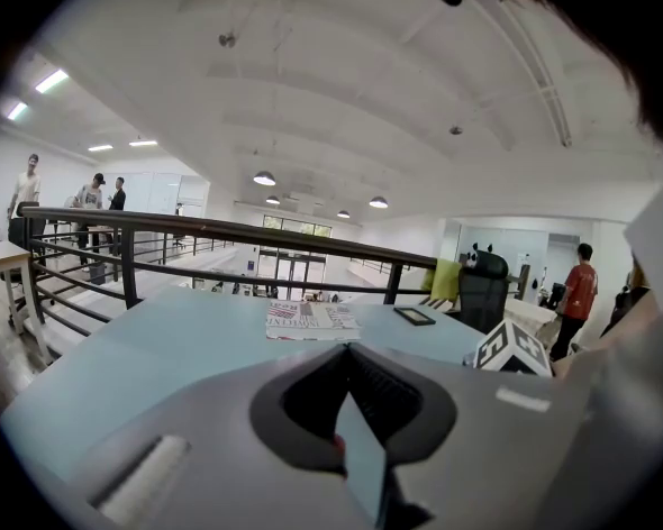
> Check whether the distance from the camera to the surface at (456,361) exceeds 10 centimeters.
yes
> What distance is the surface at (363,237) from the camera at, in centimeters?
677.5
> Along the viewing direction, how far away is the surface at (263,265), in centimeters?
703.1
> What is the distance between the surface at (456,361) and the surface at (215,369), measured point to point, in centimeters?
56.0
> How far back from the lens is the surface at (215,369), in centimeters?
24.0
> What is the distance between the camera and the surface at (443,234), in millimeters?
4064
